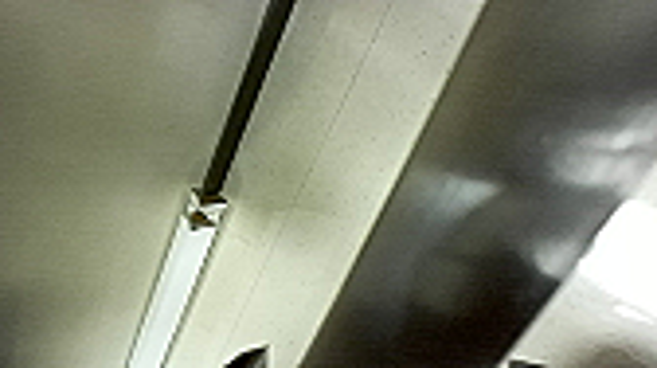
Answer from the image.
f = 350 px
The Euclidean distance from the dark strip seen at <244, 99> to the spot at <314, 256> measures 40 centimeters.
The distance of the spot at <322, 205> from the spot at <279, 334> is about 39 centimeters.
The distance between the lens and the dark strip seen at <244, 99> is 71 centimeters.
